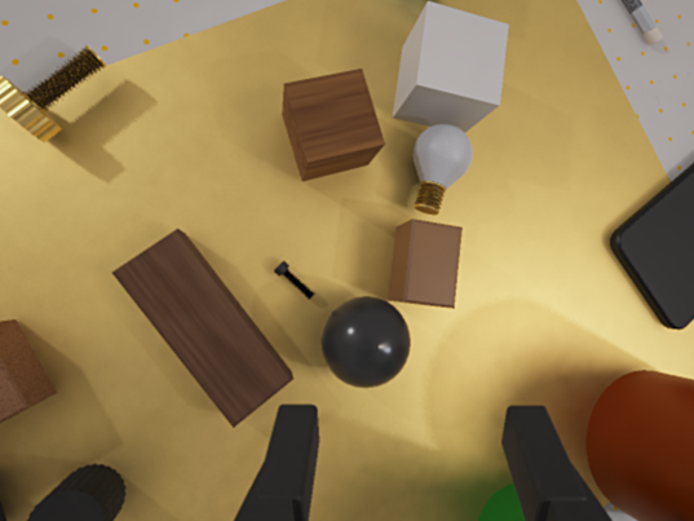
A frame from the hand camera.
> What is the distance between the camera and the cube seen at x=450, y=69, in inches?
About 8.2 inches.
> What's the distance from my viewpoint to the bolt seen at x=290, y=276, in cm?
Approximately 22.8 centimeters.
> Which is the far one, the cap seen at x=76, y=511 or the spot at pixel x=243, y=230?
The spot at pixel x=243, y=230 lies farther out.
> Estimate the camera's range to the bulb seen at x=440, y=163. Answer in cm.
That's 22.1 centimeters.
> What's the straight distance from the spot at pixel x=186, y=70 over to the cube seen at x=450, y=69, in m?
Roughly 0.133 meters.
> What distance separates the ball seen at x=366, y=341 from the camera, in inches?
Looks like 7.7 inches.
